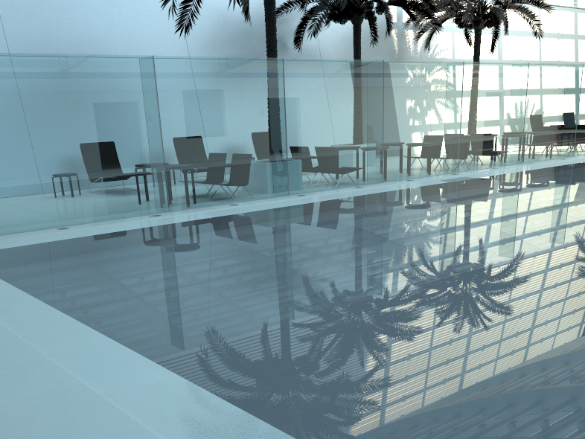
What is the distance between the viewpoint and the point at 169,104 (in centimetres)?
1221

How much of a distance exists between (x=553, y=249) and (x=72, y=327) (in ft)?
18.4

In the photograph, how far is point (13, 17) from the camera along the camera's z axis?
1706cm

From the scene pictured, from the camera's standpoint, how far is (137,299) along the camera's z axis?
6.42 metres

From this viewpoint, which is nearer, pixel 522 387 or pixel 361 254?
pixel 522 387

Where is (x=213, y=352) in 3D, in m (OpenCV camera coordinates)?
(-0.59, 0.99, 4.80)

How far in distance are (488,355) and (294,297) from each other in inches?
88.1

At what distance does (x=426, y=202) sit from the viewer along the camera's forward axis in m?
12.5

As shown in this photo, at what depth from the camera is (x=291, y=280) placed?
6.92 m

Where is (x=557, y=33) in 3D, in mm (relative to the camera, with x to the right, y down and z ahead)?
(12051, -8223, 32089)

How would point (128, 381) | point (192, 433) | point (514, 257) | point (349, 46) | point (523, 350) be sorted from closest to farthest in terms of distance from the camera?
point (192, 433) → point (128, 381) → point (523, 350) → point (514, 257) → point (349, 46)

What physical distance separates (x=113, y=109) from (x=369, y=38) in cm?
1485

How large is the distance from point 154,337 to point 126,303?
1.17 metres

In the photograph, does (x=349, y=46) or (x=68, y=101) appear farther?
(x=349, y=46)

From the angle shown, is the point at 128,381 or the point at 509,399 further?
the point at 128,381

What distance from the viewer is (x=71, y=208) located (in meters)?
11.2

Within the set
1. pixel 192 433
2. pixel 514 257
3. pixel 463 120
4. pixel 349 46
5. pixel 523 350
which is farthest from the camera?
pixel 349 46

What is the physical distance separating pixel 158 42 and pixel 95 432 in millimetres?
17214

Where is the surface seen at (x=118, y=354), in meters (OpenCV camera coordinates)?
(-1.32, 1.01, 4.82)

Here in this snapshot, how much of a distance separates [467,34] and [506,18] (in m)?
3.67

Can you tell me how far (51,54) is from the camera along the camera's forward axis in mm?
10876

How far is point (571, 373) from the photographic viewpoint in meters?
4.12

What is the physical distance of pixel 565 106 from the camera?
67.0 ft
